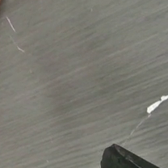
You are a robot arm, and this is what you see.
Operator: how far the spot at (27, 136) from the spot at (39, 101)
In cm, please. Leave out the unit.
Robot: 3.5
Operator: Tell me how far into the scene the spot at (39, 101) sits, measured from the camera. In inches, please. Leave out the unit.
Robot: 12.6
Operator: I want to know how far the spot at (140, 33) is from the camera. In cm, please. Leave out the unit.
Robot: 30.1
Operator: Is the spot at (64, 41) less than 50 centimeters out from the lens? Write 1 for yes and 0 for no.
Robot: 1
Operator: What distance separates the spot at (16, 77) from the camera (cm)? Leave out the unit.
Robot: 32.4
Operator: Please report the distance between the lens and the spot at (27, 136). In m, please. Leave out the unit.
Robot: 0.325
